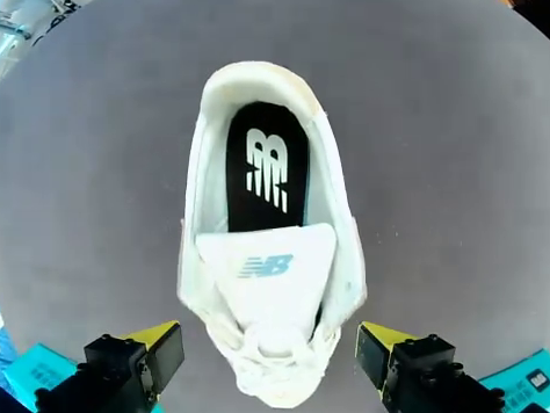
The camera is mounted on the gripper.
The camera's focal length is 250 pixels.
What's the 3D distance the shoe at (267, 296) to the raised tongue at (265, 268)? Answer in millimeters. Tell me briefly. 18 millimetres
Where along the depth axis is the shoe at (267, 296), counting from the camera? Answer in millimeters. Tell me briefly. 132 millimetres from the camera.
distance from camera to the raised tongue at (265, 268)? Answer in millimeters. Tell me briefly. The depth is 129 millimetres.
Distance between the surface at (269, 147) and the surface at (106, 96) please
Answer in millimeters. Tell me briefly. 220 millimetres or so.
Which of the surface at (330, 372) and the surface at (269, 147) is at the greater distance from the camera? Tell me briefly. It would be the surface at (330, 372).
